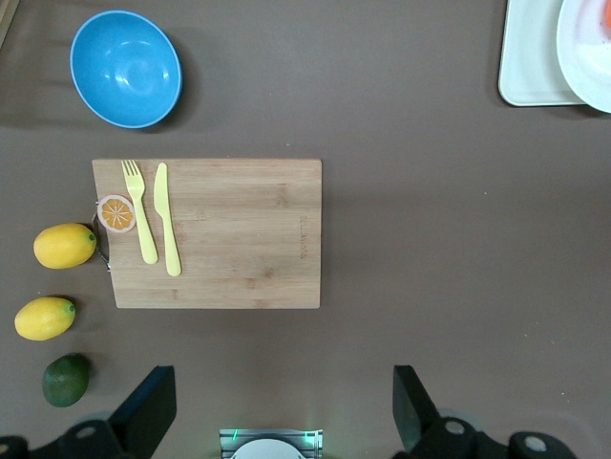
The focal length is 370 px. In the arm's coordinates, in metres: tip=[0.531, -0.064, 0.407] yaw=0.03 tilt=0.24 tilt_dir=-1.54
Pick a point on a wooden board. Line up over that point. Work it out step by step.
Wooden board: pixel (244, 214)
Spot straight below the gripper: (300, 186)
Error right in the picture ~ -0.084 m
Error up in the picture ~ -0.039 m
Picture right, in the arm's axes = (cos(yaw), sin(yaw)) = (cos(0.03), sin(0.03)) = (1.000, 0.030)
Picture up, in the arm's axes = (-sin(yaw), cos(yaw)) = (-0.030, 1.000)
Move = error right * picture right + error up * picture up = -0.084 * (1.000, 0.030) + (-0.039) * (-0.030, 1.000) = (-0.083, -0.042) m
Goal = tip + move = (0.531, -0.064) + (-0.083, -0.042) = (0.448, -0.106) m
Length of the move = sqrt((-0.083)**2 + (-0.042)**2) = 0.093 m
Lined up already (within 0.02 m)? 0.093 >= 0.02, so no
